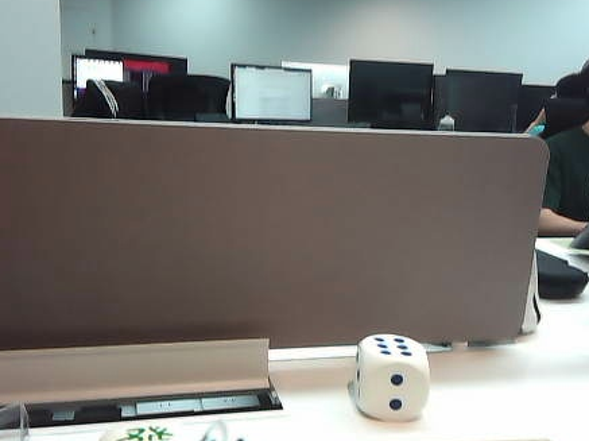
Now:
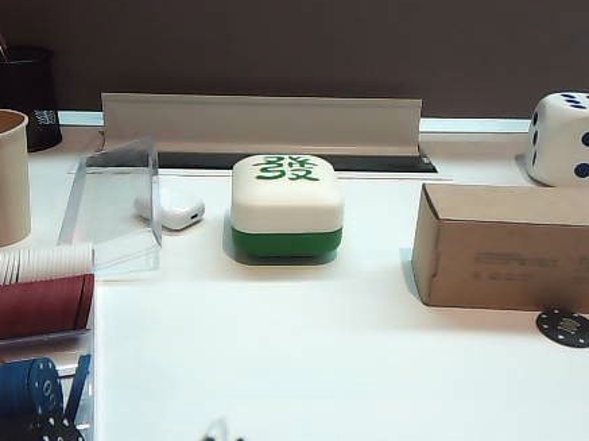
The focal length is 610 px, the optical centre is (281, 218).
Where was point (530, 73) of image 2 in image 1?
[353, 309]
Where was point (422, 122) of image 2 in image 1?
[271, 353]
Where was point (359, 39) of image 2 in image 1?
[212, 291]
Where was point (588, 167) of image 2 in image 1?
[399, 402]
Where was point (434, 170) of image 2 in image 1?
[280, 406]
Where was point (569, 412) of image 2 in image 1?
out of view
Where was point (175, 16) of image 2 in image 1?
[49, 281]
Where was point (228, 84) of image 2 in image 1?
[97, 333]
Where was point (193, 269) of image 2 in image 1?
out of view
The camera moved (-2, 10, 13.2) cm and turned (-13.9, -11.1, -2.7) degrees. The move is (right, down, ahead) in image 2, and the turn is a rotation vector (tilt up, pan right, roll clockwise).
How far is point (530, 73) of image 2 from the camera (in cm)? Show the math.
In image 1: (353, 309)
Lens distortion: small
Corrected for the turn = (353, 309) rotated by (13.9, 11.1, 2.7) degrees = (476, 167)
Shift in y = 167 - 73 = 94 px
Pixels from centre = 167 - 218 = -51 px
Depth = (focal length · move down - pixels from centre · move ahead) / shift = (610 · 10 - (-51) · 13.2) / 94 = (6100 - (-673.2)) / 94 = 6773.2 / 94 = 72.1 cm
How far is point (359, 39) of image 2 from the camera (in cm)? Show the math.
In image 1: (212, 291)
Lens distortion: small
Corrected for the turn = (212, 291) rotated by (13.9, 11.1, 2.7) degrees = (331, 141)
Shift in y = 141 - 39 = 102 px
Pixels from centre = 141 - 218 = -77 px
Depth = (focal length · move down - pixels from centre · move ahead) / shift = (610 · 10 - (-77) · 13.2) / 102 = (6100 - (-1016.4)) / 102 = 7116.4 / 102 = 69.8 cm
